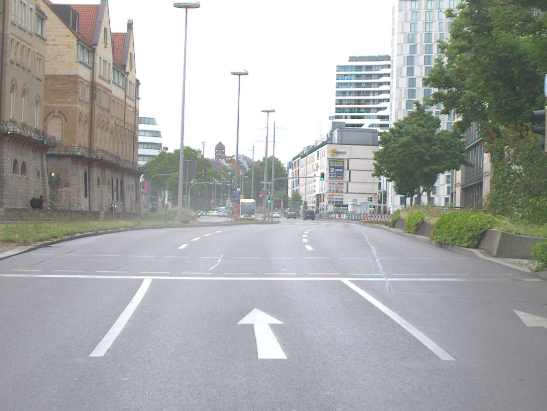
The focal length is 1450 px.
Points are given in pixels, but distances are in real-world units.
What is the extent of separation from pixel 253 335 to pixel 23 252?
1469 cm

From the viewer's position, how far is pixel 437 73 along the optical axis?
2290 inches

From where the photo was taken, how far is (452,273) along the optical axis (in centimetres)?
2380

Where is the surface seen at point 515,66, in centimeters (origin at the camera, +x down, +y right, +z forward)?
(-431, 757, 4519)

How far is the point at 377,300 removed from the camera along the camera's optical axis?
18222 mm

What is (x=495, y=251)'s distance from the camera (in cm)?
2969

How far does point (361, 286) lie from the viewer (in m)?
20.4

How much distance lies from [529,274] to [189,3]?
5657 cm

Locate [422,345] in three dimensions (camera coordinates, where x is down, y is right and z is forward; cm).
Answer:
(129, 138, 1338)

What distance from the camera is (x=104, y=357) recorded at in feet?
40.2

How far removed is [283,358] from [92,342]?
6.28 ft

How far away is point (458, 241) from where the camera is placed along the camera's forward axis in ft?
111

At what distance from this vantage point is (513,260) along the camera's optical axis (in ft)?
90.2

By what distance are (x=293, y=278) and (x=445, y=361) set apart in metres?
10.1

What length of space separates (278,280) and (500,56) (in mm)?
25322

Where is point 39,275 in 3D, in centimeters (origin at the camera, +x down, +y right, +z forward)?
(108, -365, 2264)

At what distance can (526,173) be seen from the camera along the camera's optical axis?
1589 inches
